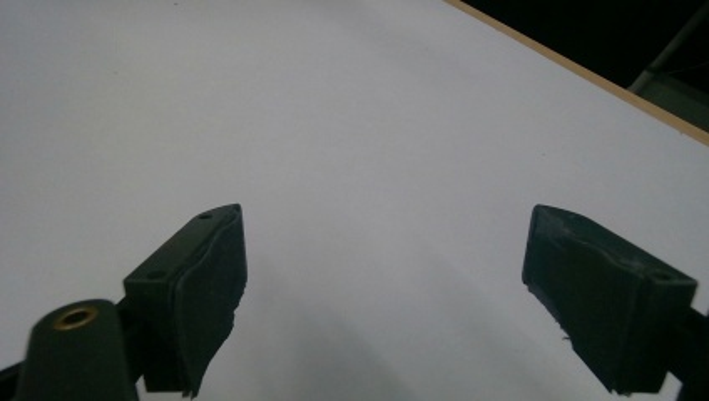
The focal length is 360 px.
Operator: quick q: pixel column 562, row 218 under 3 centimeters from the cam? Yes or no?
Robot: No.
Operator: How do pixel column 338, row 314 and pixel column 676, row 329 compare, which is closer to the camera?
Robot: Pixel column 676, row 329.
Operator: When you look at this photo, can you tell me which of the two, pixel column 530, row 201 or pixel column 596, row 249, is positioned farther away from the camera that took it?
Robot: Pixel column 530, row 201.
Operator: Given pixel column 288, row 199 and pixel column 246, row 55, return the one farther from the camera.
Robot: Pixel column 246, row 55.
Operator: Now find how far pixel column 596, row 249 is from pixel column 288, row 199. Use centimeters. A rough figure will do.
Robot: 13 centimeters.
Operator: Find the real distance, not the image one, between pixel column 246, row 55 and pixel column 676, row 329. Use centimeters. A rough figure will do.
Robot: 26 centimeters.
